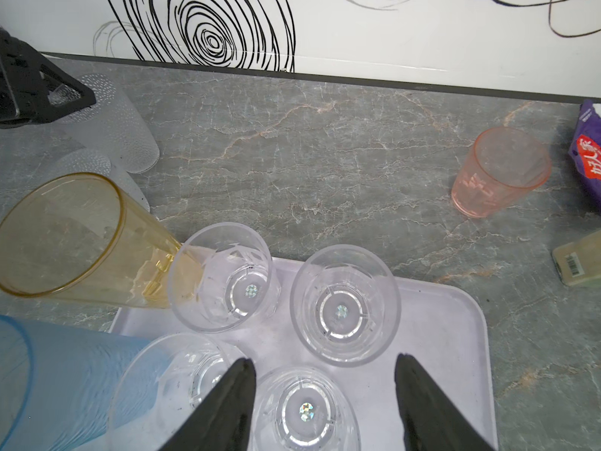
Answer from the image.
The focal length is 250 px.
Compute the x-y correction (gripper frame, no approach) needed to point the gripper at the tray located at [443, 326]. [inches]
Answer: Right: 5.0 inches, then down: 4.7 inches
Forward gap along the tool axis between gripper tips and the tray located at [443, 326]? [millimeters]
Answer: 127 millimeters
